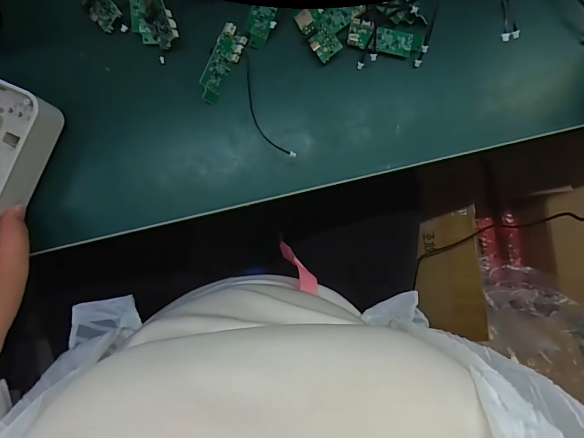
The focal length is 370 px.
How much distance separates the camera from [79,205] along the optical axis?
36.6 centimetres

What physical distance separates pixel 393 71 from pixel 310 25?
89mm

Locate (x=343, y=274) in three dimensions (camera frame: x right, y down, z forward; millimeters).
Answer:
(76, 81, 534)

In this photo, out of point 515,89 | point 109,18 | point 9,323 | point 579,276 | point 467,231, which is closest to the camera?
point 9,323

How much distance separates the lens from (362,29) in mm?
344

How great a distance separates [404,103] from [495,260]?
0.612m

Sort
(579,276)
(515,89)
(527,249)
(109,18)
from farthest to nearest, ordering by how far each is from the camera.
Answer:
1. (527,249)
2. (579,276)
3. (515,89)
4. (109,18)

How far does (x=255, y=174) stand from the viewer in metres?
0.347

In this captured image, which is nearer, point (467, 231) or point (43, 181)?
point (43, 181)

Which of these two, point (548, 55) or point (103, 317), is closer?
point (548, 55)

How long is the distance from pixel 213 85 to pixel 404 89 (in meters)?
0.181

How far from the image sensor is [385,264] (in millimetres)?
569

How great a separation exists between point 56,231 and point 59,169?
0.061 metres

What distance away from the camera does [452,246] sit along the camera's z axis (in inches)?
25.38

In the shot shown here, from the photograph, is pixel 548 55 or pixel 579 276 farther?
pixel 579 276

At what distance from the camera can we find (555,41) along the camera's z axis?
14.31 inches

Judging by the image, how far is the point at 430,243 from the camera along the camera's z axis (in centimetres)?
67.2

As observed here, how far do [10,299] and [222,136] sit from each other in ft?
0.714

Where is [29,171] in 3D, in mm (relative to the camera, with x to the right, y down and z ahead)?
(-227, -41, 317)

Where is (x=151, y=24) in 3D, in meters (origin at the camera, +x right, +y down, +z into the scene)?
(-0.128, -0.178, 0.334)

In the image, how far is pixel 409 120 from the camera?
1.167 ft

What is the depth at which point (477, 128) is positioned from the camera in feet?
1.207

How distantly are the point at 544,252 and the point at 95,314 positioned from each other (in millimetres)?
839
